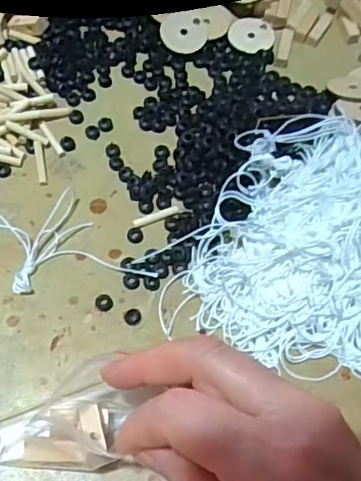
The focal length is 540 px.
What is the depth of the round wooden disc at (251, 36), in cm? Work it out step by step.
Edge pixels: (227, 36), (275, 36)
Physical span ≈ 3.5 cm
Apparent span = 275 − 227 = 48 px
Distance = focal length × physical span ÷ apparent span = 540 × 3.5 ÷ 48 = 39.4 cm
